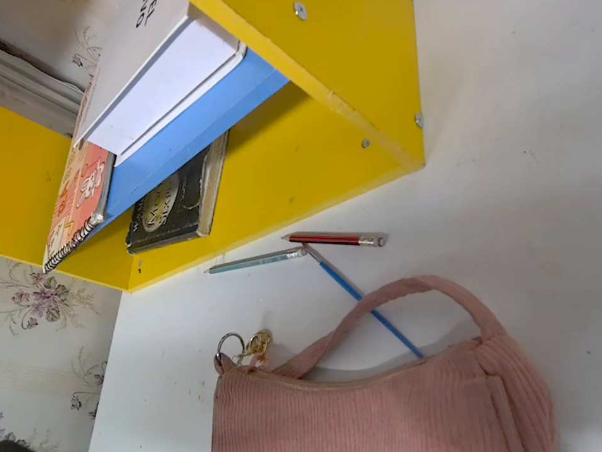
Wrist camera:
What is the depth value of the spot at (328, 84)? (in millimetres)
271 mm.
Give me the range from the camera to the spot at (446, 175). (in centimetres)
32.7 cm.
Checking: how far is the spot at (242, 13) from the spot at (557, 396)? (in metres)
0.246 m.
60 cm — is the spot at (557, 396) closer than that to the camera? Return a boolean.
True
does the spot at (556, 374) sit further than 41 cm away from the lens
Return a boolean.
False
